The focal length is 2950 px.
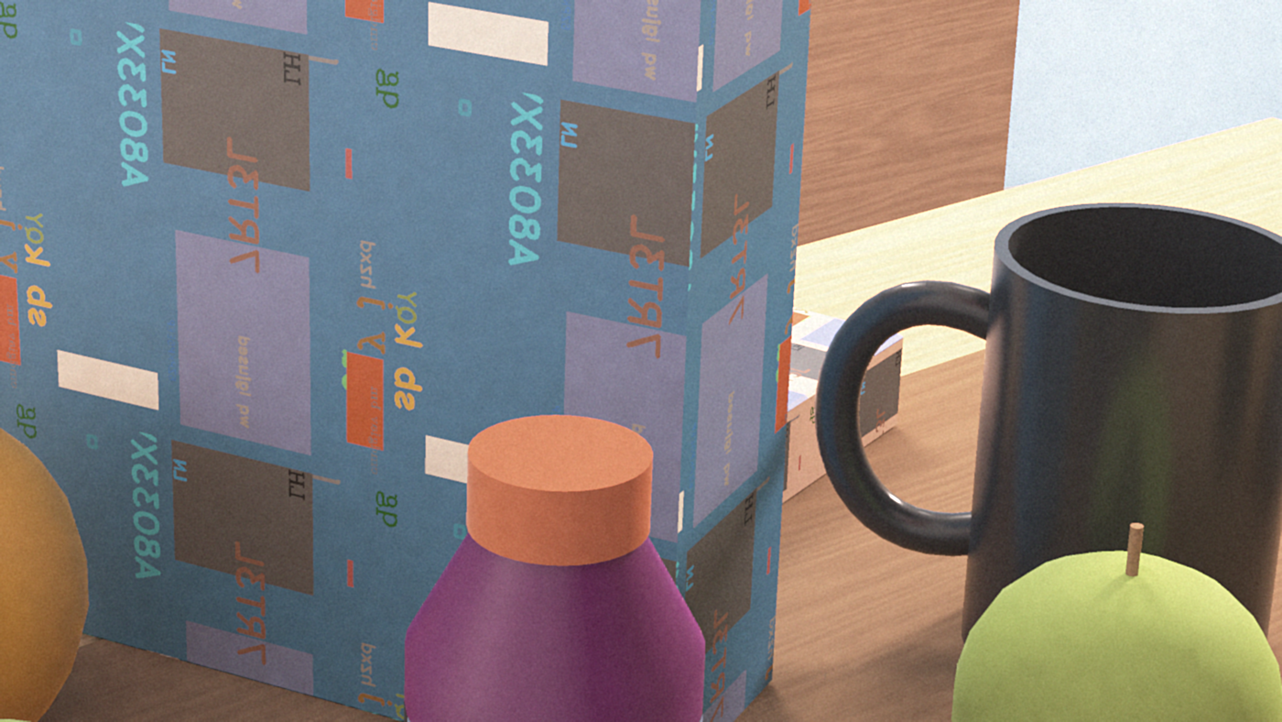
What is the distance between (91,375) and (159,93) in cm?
6.8

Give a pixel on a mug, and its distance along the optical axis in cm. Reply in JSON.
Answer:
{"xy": [1094, 399], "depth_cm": 61.0}

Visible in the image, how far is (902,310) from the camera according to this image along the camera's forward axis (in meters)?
0.64

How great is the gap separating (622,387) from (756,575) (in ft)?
0.23

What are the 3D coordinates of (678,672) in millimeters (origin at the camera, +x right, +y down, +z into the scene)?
(6, 50, 478)

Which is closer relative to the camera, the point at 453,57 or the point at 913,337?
the point at 453,57

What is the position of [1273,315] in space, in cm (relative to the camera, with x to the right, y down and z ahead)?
(13.0, -0.9, 60.6)

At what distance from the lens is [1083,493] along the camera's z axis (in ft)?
2.03

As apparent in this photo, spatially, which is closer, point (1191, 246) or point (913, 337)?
point (1191, 246)

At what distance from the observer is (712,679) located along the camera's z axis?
608mm

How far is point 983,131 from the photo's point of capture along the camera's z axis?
140.95 inches

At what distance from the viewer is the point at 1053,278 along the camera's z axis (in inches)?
25.97

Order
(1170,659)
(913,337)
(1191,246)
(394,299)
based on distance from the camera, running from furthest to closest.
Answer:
1. (913,337)
2. (1191,246)
3. (394,299)
4. (1170,659)

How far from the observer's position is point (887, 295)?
0.64 metres

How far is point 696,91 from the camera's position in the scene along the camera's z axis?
54.0 centimetres

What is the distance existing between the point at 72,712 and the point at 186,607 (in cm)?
3.4

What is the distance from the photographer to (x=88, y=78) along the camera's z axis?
0.60m

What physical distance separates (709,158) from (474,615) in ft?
0.39
